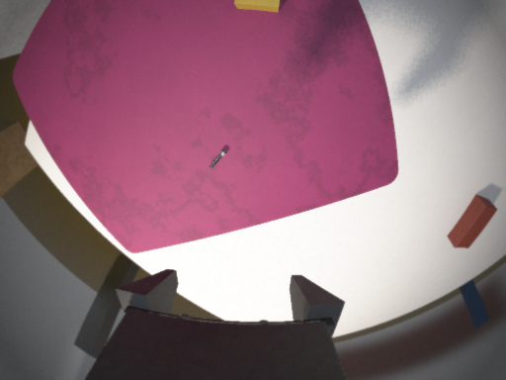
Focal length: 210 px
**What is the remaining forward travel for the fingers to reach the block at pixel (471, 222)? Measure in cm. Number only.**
6.8

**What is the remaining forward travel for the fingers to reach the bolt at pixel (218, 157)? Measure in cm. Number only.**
9.4

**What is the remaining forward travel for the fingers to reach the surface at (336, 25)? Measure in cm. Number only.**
4.2

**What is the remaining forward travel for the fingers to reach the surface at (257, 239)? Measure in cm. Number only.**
14.0

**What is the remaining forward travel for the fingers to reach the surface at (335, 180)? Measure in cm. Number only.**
9.7

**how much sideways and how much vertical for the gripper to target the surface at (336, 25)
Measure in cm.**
8.2 right / 19.0 up

